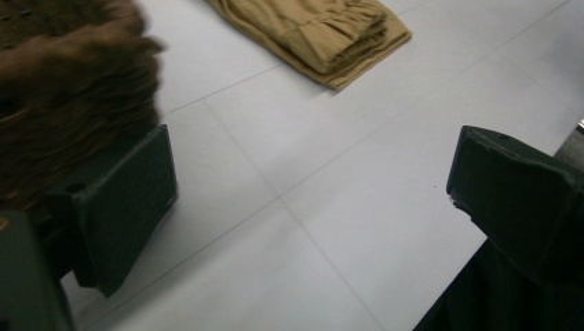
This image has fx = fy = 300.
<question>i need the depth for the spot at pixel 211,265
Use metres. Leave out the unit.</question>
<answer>0.16</answer>
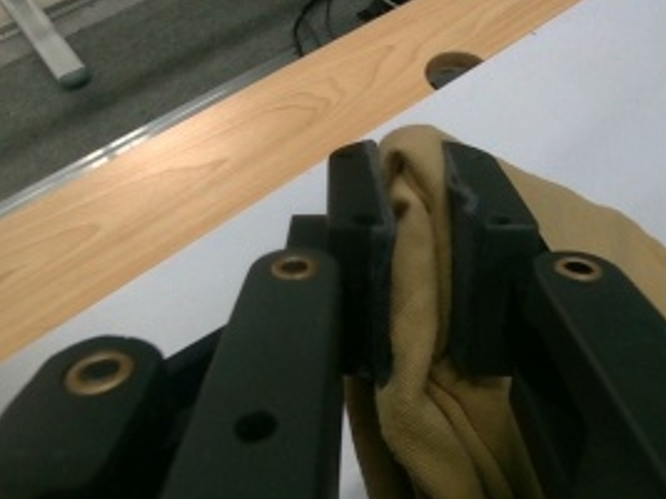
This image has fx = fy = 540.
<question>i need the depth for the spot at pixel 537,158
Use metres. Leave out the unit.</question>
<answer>0.32</answer>
